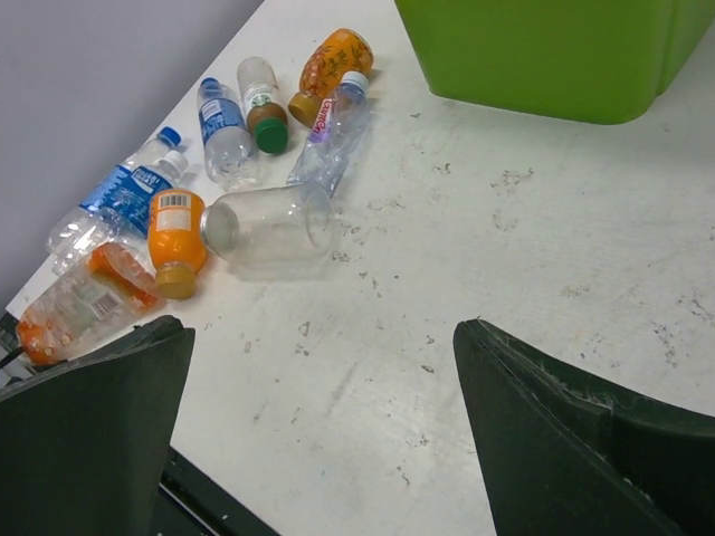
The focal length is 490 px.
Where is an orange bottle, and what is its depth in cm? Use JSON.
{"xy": [174, 240], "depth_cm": 50.8}
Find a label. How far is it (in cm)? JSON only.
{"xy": [220, 114], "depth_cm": 60.8}
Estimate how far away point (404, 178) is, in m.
0.491
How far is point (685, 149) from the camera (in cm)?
38.2
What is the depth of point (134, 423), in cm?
10.8
